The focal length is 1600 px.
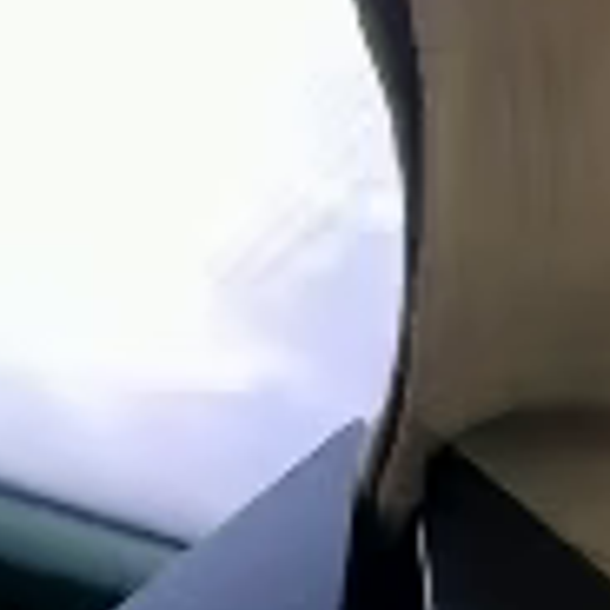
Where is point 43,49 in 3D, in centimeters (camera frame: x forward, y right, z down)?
(25.1, -4.1, -4.0)

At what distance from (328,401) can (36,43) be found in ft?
0.30

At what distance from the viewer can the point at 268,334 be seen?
29.2cm

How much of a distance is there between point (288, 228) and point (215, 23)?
0.04 metres

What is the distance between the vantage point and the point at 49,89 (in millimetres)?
255

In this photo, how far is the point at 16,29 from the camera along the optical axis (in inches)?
9.74

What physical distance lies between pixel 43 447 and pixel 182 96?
0.07 m

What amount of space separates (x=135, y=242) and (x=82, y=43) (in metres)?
0.04

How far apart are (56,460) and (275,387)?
0.137 ft

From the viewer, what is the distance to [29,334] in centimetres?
27.6

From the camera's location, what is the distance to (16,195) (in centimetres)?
26.2

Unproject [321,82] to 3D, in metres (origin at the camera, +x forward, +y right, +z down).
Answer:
(0.271, 0.003, -0.038)

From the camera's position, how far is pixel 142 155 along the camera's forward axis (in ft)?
0.88

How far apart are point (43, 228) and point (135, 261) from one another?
0.02 metres

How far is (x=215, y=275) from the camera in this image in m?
0.28

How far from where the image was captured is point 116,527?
0.991 feet

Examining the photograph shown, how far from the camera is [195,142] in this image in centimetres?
26.9

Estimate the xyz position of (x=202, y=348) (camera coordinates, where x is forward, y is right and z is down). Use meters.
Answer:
(0.289, -0.018, 0.008)
